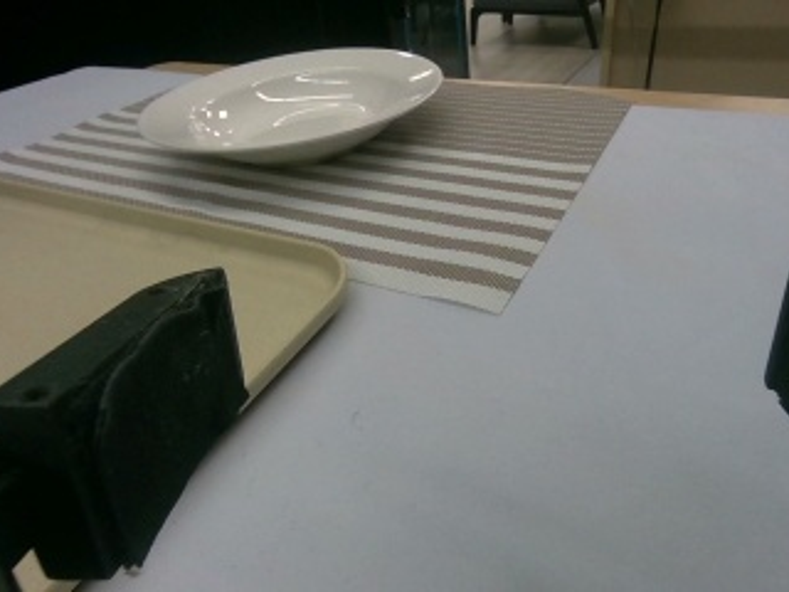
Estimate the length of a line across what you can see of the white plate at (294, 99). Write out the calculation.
Real size ≈ 19.8 cm
Edge pixels: (139, 132), (439, 86)
Size in the image = sqrt((439 - 139)^2 + (132 - 86)^2) = 304 px
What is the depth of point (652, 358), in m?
0.202
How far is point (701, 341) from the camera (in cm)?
20.7
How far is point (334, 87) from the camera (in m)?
0.445
